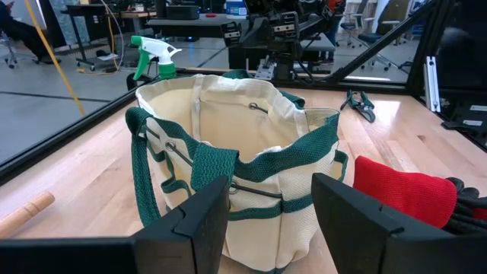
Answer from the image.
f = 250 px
Q1. Which way in the image should the green-and-white spray bottle at (154, 48) be dragged so it ends up nearer the wooden tool handle at (19, 217), right or left? Format: JSON
A1. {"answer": "left"}

Q2. If the camera image is displayed rotated a half-turn, which side, right or left, would the green-and-white spray bottle at (154, 48) be on relative to the wooden tool handle at (19, 217)? Format: JSON
A2. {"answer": "left"}

Q3. Towing the wooden tool handle at (19, 217) and the green-and-white spray bottle at (154, 48) away from the lens together, is the green-and-white spray bottle at (154, 48) the trailing one? Format: JSON
A3. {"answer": "no"}

Q4. If this photo were converted to a disparity image with closer points shown lighter, which would be lighter, the green-and-white spray bottle at (154, 48) or the wooden tool handle at (19, 217)? Format: JSON
A4. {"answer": "the wooden tool handle"}

